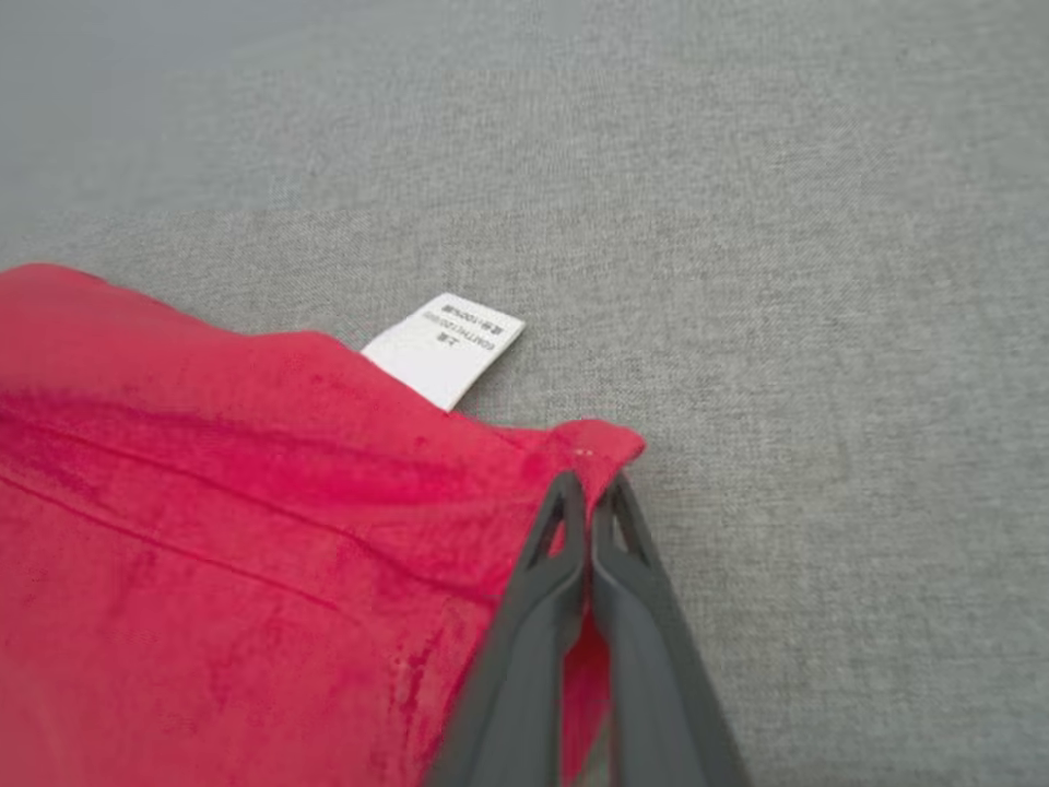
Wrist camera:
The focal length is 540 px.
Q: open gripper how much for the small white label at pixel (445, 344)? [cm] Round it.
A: Approximately 3 cm.
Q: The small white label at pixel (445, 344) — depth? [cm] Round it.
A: Approximately 13 cm.
